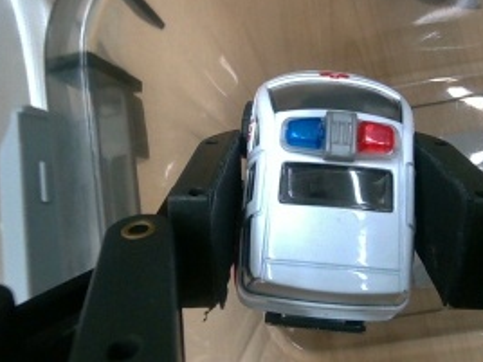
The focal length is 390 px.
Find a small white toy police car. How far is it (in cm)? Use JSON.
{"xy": [327, 229], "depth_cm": 8.3}
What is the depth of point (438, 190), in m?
0.082
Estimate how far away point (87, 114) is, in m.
0.084
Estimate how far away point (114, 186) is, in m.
0.092
